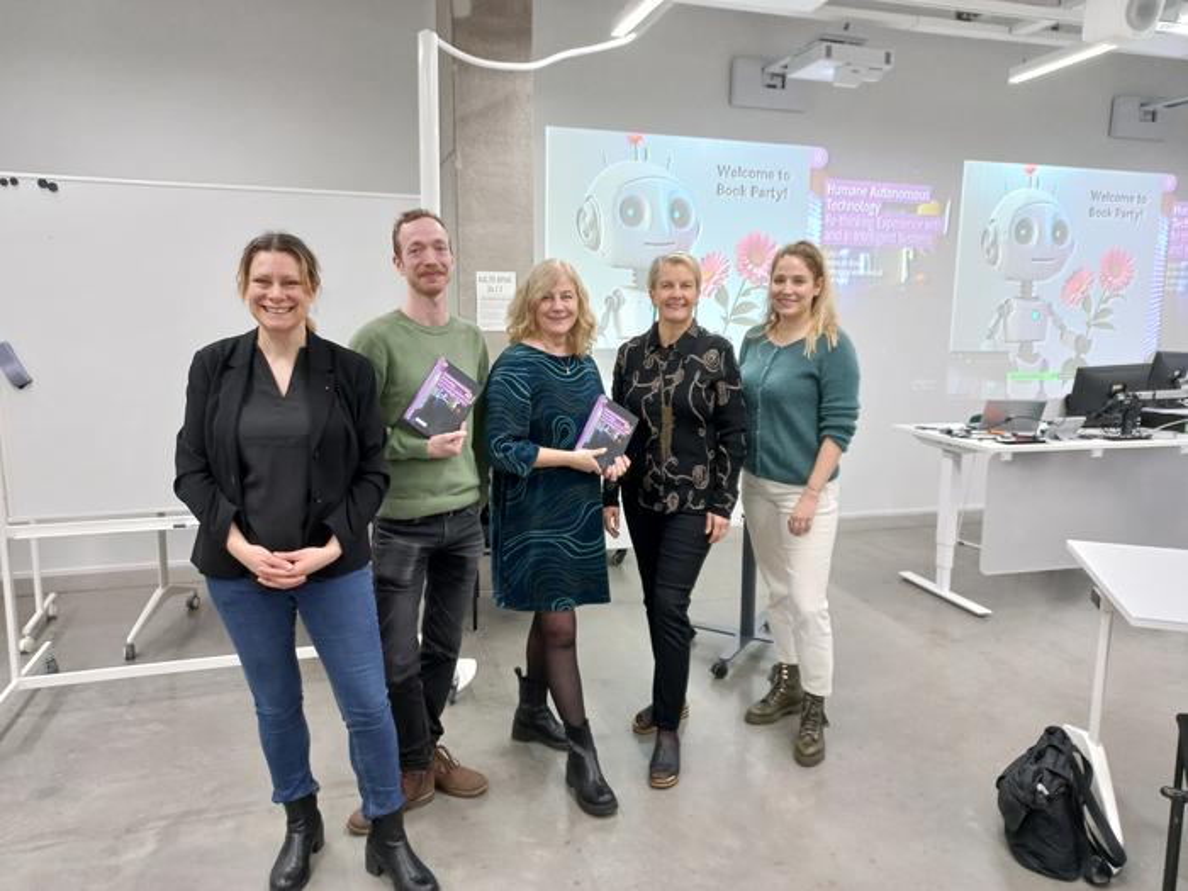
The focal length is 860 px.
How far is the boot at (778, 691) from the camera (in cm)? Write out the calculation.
Edge pixels: (795, 664), (758, 725)
True size ≈ 27.3 cm
Size in pixels = √((795 − 758)² + (725 − 664)²) = 71 px
Distance = focal length × true size / size in pixels = 860 × 27.3 / 71 = 330.7 cm
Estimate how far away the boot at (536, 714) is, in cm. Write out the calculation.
Edge pixels: (520, 669), (521, 742)
True size ≈ 26.2 cm
Size in pixels = √((521 − 520)² + (742 − 669)²) = 73 px
Distance = focal length × true size / size in pixels = 860 × 26.2 / 73 = 308.7 cm
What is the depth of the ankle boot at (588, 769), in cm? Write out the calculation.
Edge pixels: (567, 725), (601, 818)
True size ≈ 31.1 cm
Size in pixels = √((601 − 567)² + (818 − 725)²) = 99 px
Distance = focal length × true size / size in pixels = 860 × 31.1 / 99 = 270.2 cm
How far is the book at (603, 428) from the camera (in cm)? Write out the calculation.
Edge pixels: (629, 411), (600, 470)
True size ≈ 19.4 cm
Size in pixels = √((629 − 600)² + (470 − 411)²) = 66 px
Distance = focal length × true size / size in pixels = 860 × 19.4 / 66 = 252.8 cm
